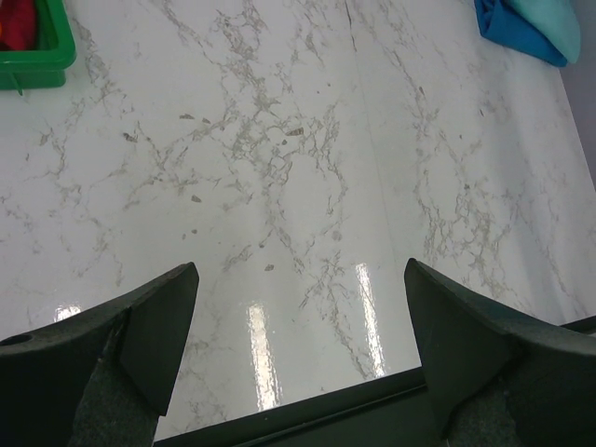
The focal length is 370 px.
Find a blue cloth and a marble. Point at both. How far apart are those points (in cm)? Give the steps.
Blue cloth: pixel (501, 25), depth: about 64.6 cm
Marble: pixel (292, 146), depth: about 43.4 cm
Offset in the image plane: about 45.3 cm
Depth offset = 64.6 - 43.4 = 21.2 cm
Distance = sqrt(offset in the image plane^2 + depth offset^2) = sqrt(45.3^2 + 21.2^2) = 50.0 cm
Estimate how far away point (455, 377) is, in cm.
9.9
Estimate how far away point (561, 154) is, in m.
0.677
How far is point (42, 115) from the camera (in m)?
0.330
